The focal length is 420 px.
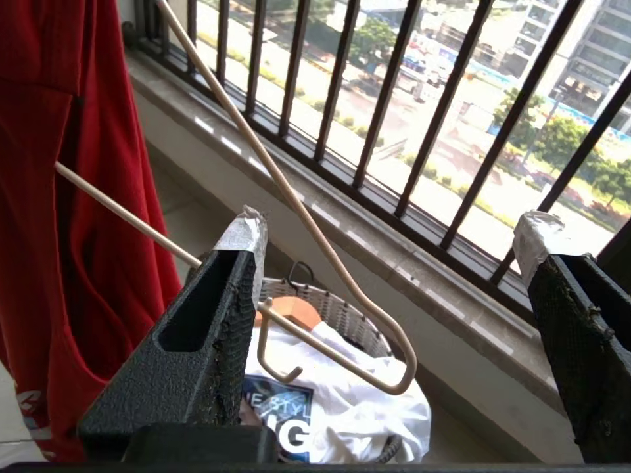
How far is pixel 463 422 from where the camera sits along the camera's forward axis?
3.149 ft

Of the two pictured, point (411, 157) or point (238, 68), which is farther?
point (238, 68)

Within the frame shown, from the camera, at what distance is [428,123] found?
856 mm

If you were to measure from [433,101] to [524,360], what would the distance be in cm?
54.6

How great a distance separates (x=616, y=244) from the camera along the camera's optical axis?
68.5 cm

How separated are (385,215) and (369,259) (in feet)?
0.358

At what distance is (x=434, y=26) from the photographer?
77.7 centimetres

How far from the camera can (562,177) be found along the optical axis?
708 millimetres

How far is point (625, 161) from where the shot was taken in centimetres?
65.2

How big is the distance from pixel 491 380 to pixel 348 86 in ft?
2.417

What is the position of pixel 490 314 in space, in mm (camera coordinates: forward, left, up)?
(848, -368, -164)

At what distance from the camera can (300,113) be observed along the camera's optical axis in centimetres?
112.3

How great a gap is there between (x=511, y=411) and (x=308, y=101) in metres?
0.880

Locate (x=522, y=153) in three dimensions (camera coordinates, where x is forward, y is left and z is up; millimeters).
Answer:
(748, -385, 154)

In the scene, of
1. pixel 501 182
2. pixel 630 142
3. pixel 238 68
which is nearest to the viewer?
pixel 630 142

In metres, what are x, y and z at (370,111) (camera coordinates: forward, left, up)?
(0.962, -0.129, 0.285)

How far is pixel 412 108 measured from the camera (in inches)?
34.52

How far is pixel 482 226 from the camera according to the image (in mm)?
866

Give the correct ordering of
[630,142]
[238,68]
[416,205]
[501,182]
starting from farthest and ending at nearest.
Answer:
1. [238,68]
2. [416,205]
3. [501,182]
4. [630,142]

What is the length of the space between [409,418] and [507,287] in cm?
41.5

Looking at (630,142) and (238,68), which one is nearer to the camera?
(630,142)

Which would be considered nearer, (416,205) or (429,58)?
(429,58)

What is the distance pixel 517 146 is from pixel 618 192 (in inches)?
7.38
